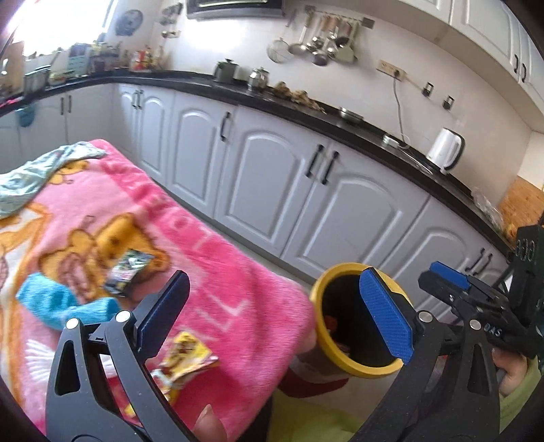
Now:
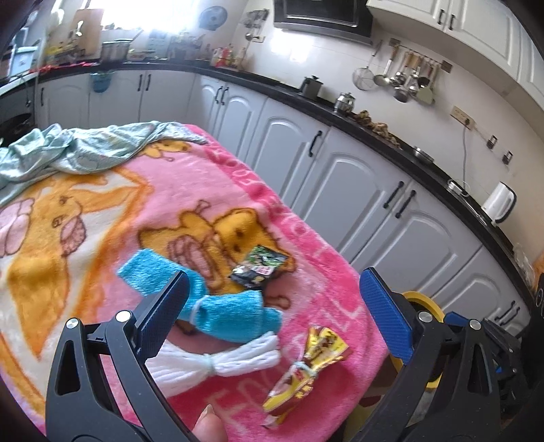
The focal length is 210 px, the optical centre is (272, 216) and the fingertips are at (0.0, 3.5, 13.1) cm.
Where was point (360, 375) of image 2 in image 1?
[248, 382]
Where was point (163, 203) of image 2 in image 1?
[57, 227]
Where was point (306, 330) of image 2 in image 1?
[175, 333]
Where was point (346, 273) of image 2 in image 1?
[230, 262]
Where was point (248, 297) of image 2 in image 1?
[96, 304]
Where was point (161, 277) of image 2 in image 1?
[41, 295]
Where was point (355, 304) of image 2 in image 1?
[238, 298]
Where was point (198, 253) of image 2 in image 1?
[79, 268]
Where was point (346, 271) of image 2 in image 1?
[231, 259]
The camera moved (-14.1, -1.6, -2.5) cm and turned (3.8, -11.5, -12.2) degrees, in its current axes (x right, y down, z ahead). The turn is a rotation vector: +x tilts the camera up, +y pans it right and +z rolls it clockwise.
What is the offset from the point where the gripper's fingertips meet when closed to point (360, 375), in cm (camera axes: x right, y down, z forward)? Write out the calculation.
Same point in image 1: (248, 382)
Lens distortion: too large to triangulate
Depth by eye: about 19.1 cm
Right of the camera: about 11.2 cm
Down from the camera: about 20.2 cm
From the fingertips = (right, down, depth) - fingertips = (11.2, 20.2, 19.1) - (0.0, 3.5, 13.1) = (11.2, 16.7, 6.0) cm
If I closed now, would that point be between the fingertips? no
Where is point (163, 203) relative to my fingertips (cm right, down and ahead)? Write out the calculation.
Same point in image 1: (57, 227)
Lens distortion: too large to triangulate
Depth by eye: about 31.2 cm
Right of the camera: about -17.8 cm
Down from the camera: about -2.1 cm
From the fingertips = (right, down, depth) - fingertips = (-17.8, -2.1, 31.2) - (0.0, 3.5, 13.1) = (-17.8, -5.6, 18.1) cm
If I closed now, would that point be between the fingertips? no
